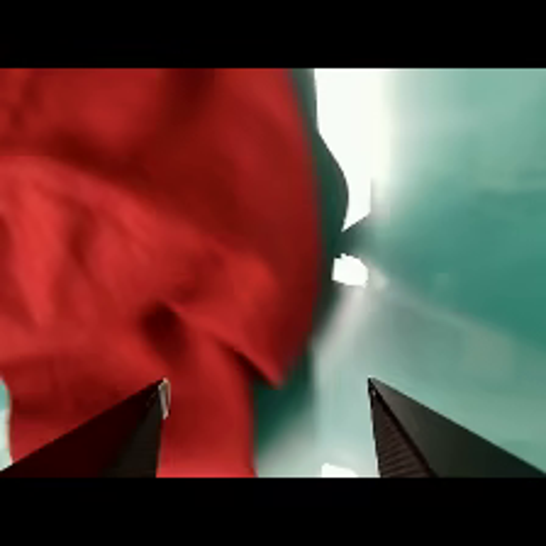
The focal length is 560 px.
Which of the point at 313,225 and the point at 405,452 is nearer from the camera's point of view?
the point at 405,452

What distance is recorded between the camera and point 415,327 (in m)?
0.193

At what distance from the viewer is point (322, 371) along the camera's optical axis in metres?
0.218

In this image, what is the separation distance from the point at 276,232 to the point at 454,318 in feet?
0.214

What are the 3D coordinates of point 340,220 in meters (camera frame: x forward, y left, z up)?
(0.189, -0.035, 0.028)

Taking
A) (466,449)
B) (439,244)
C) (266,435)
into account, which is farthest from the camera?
(266,435)

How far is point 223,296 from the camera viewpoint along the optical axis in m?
0.205

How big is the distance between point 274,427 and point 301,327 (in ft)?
0.192

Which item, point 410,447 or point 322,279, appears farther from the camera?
point 322,279

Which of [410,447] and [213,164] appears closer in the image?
[410,447]

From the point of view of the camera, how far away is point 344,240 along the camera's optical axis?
0.629 ft

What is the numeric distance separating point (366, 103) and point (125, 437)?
120mm

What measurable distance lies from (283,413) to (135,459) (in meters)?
0.108

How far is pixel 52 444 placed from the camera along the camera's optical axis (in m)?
0.122

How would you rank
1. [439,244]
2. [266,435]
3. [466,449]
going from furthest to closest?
[266,435] → [439,244] → [466,449]

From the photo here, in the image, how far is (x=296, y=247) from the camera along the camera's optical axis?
0.191 metres

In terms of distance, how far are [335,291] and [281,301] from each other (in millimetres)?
20

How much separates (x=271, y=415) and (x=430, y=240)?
0.339 feet

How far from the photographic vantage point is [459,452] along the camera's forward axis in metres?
0.114

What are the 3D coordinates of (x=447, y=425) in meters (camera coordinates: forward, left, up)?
(0.128, -0.048, -0.028)

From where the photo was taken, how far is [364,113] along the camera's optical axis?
17.2 cm

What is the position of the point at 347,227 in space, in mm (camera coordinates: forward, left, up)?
(189, -37, 26)

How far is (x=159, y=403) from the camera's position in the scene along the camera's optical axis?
157 millimetres
